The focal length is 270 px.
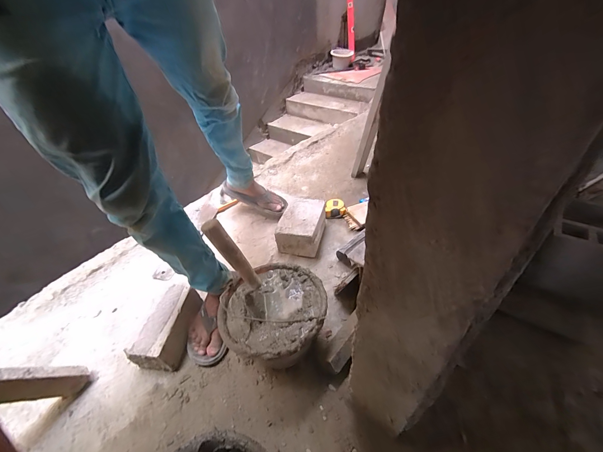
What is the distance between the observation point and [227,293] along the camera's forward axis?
64.2cm

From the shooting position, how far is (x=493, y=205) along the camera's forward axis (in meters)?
0.17

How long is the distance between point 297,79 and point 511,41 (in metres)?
2.76

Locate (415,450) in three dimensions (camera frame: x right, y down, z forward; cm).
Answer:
(21.6, 42.6, 51.2)

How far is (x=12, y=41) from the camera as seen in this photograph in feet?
1.04

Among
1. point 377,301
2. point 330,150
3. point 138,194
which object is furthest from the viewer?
point 330,150

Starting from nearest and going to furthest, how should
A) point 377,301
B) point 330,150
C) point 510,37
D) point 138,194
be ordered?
point 510,37
point 377,301
point 138,194
point 330,150

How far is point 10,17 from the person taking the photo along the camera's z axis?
31.1 centimetres

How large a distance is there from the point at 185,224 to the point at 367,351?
434 mm

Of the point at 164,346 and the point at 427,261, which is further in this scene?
the point at 164,346

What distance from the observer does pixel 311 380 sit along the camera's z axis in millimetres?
620

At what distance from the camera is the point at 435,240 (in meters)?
0.21

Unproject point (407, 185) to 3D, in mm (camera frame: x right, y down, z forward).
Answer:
(80, -31, 202)

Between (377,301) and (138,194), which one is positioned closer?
(377,301)

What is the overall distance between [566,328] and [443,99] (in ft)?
2.63

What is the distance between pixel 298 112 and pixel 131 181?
227.1 cm

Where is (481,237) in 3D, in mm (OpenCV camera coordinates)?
(126, 8, 189)

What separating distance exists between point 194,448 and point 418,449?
1.336 ft

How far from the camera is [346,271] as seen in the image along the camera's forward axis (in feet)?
2.80

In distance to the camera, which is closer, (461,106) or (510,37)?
(510,37)

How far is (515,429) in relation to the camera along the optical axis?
0.53 meters

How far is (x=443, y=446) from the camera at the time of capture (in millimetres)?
517

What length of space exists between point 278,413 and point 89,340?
21.95 inches
